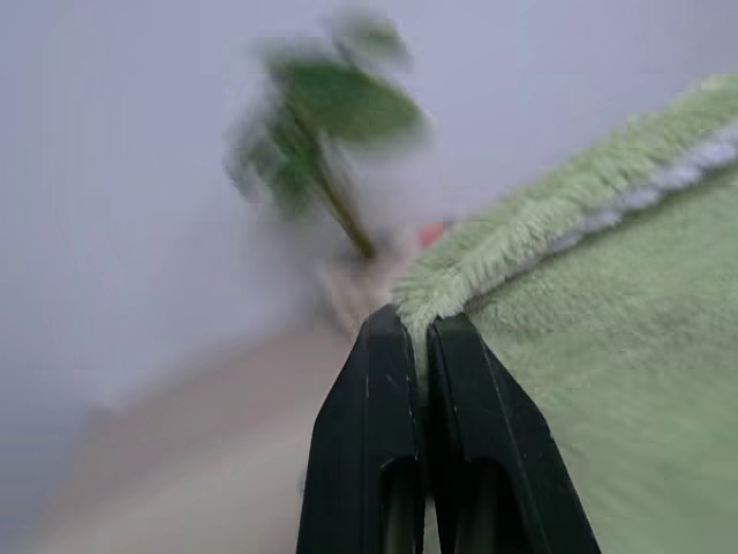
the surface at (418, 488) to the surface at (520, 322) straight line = 0.049 metres.
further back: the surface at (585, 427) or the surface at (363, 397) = The surface at (585, 427).
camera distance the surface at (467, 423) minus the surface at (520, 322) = -0.035 metres.
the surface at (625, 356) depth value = 0.098 metres.
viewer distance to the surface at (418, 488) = 0.063 metres.
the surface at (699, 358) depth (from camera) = 0.096 metres.
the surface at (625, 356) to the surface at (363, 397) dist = 0.064 metres.
